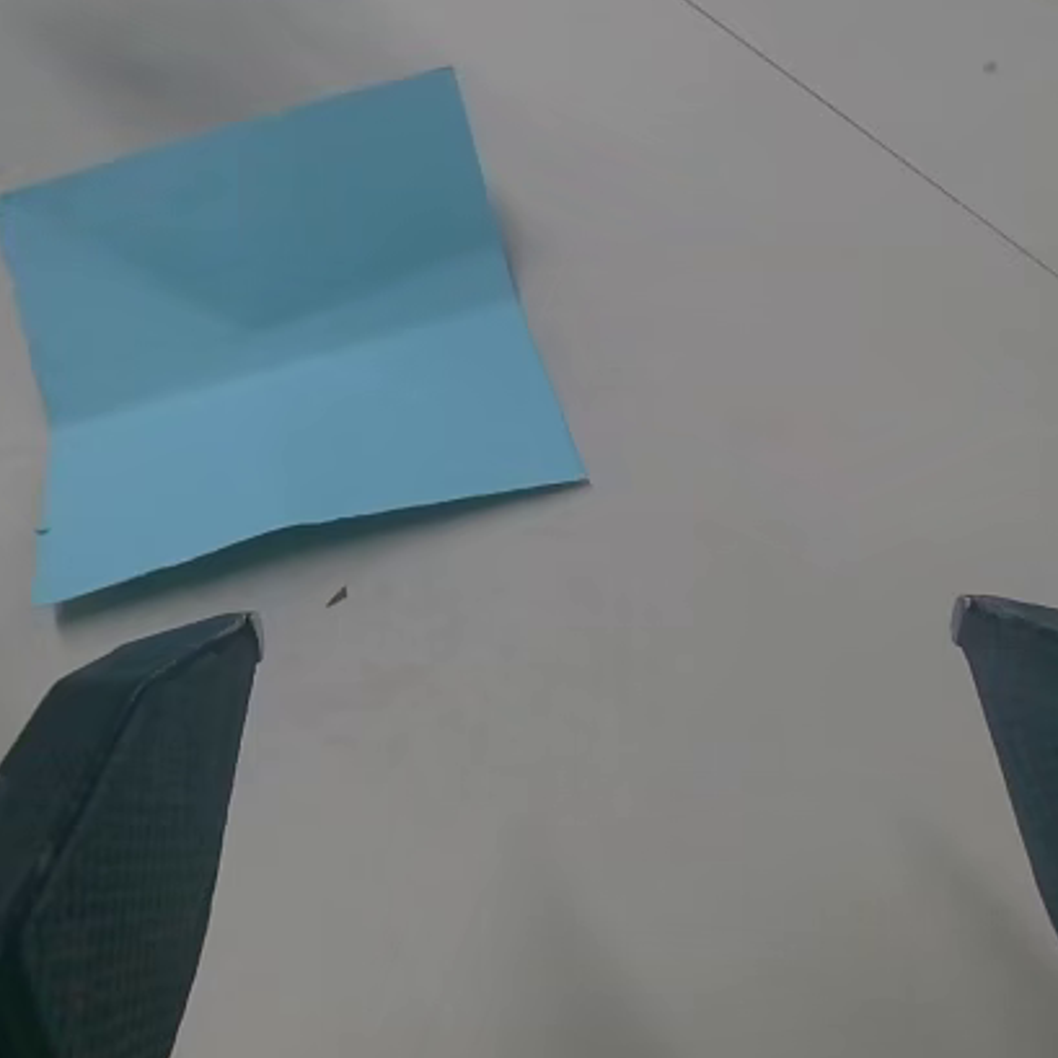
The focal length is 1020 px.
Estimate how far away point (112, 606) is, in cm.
22.5
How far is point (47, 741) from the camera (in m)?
0.069
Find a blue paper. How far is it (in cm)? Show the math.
Location: (272, 314)
Opposite edges: (40, 385), (509, 275)
Apparent span = √((509 − 40)² + (385 − 275)²) = 482 px
Real span ≈ 12.3 cm
Depth = focal length × real span / apparent span = 1020 × 12.3 / 482 = 26.0 cm
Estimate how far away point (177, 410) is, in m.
0.255
